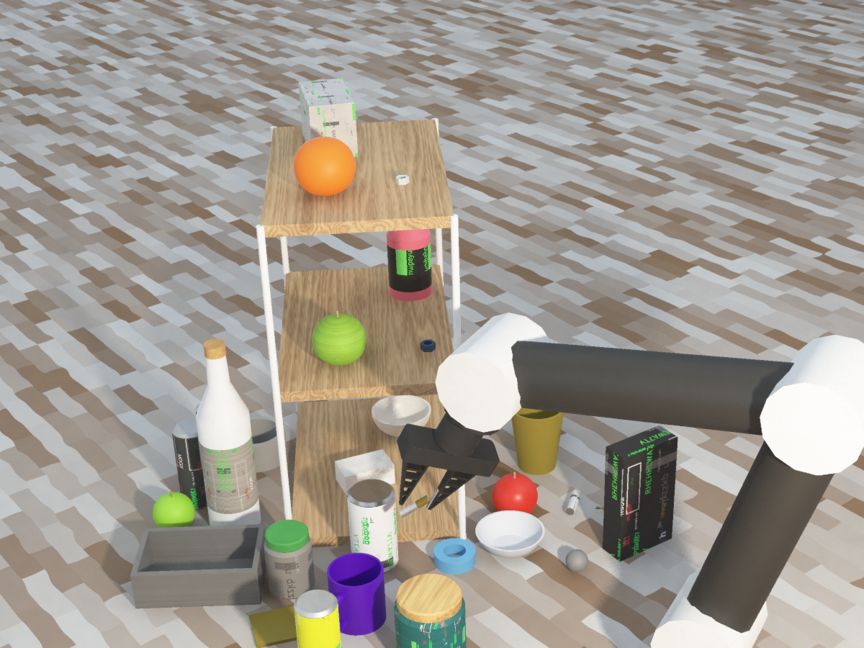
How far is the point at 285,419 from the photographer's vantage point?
226.8 centimetres

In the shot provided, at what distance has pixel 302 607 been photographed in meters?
1.615

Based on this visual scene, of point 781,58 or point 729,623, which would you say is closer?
point 729,623

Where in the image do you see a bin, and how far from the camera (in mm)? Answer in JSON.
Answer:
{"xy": [199, 567], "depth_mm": 1907}

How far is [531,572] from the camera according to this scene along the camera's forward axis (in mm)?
1876

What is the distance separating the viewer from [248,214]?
3.089 meters

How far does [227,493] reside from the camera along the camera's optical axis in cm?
194.0

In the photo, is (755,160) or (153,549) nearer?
(153,549)

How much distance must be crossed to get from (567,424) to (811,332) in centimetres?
56.6

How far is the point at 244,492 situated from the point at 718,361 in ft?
2.597

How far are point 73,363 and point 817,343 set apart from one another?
1.494 meters

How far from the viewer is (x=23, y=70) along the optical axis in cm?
421.3

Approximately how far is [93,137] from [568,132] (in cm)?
126.9

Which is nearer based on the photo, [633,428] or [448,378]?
[448,378]

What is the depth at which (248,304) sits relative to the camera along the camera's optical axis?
2.668 meters

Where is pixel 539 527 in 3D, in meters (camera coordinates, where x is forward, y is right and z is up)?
(1.927, 0.155, -0.292)

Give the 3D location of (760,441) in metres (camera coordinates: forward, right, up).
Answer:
(2.158, 0.529, -0.189)

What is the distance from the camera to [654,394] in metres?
1.474
